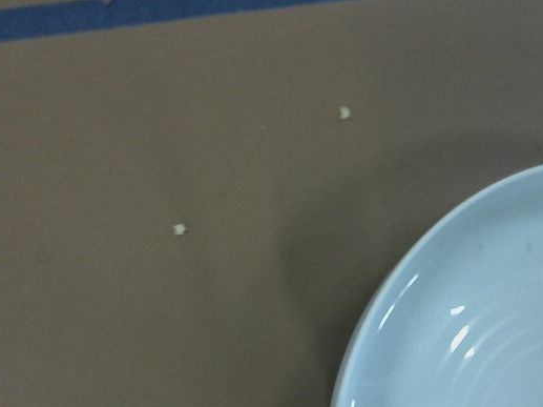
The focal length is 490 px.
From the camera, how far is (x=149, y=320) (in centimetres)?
16.0

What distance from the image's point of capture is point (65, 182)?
15.5cm

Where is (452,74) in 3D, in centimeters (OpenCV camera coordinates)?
(6.3, -4.5, 16.7)

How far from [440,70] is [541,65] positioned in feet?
0.13

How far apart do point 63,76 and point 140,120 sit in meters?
0.03

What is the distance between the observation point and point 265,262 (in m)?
0.16

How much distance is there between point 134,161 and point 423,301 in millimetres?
102

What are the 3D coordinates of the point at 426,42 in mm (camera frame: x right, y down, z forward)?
(53, -55, 165)

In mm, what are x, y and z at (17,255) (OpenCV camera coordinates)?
(-78, 16, 155)

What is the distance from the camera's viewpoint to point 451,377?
156 mm

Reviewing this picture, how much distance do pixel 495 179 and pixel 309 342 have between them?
0.286 ft

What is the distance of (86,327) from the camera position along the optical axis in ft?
0.52

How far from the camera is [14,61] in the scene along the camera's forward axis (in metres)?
0.15

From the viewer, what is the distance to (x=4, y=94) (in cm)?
15.2

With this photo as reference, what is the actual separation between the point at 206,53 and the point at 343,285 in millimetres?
89

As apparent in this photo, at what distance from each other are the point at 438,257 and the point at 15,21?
14.9cm

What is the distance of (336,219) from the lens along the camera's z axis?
0.540 feet

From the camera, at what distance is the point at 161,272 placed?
0.16 meters
